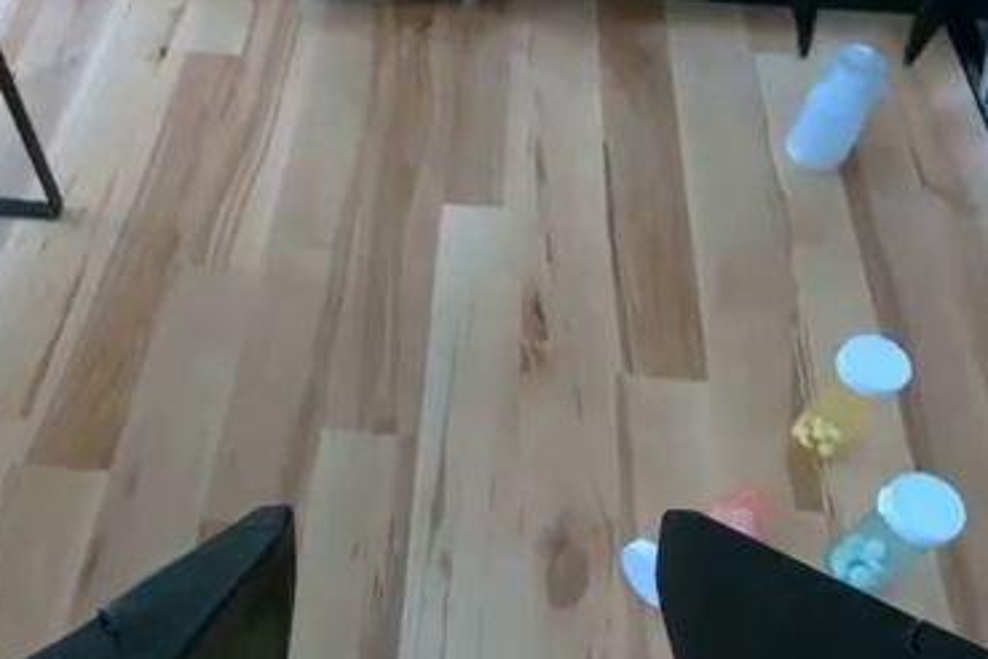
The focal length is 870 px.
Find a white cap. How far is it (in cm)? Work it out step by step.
Pixel: (925, 513)
Edge pixels: (900, 478), (948, 542)
Apparent span = sqrt((948 - 900)^2 + (542 - 478)^2) = 80 px
True span: about 2.6 cm
Distance = focal length * true span / apparent span = 870 * 2.6 / 80 = 28.3 cm
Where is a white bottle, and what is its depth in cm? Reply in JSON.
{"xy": [828, 127], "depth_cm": 46.2}
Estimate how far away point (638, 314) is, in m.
0.427
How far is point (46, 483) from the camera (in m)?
0.374
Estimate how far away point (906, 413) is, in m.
0.398
